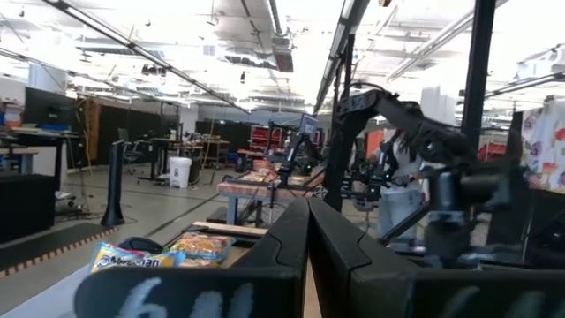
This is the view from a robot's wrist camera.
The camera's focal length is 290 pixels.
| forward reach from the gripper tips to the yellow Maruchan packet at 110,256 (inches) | 9.7 |
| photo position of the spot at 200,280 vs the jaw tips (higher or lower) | lower |
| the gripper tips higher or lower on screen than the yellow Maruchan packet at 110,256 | higher |
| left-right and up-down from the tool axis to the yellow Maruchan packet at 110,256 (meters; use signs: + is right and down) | (-0.266, 0.218) |
